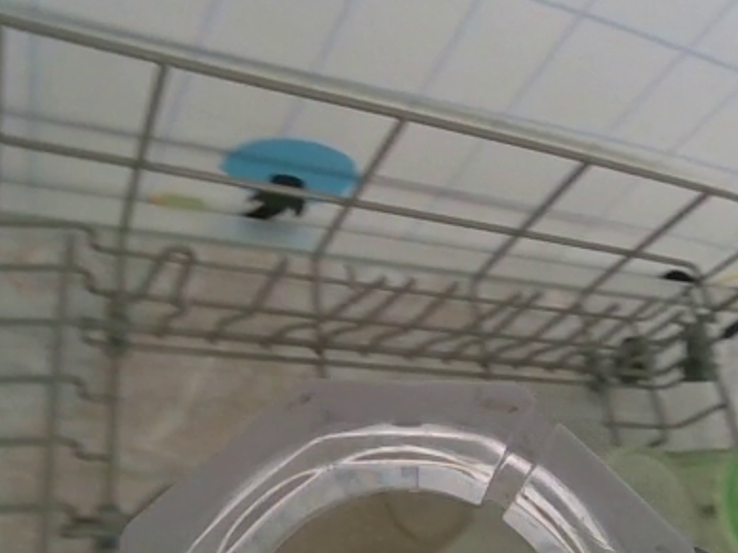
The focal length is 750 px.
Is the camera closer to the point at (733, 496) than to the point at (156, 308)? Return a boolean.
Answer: True
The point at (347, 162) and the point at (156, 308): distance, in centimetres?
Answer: In the real scene, the point at (347, 162) and the point at (156, 308) are separated by 15.5 cm, point to point.
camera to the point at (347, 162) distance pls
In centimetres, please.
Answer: The point at (347, 162) is at a depth of 49.5 cm.
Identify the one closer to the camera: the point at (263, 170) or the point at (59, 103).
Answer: Between the point at (263, 170) and the point at (59, 103), the lens is nearest to the point at (59, 103).
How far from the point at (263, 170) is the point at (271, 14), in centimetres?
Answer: The distance separating the point at (271, 14) and the point at (263, 170) is roughly 11.9 cm.
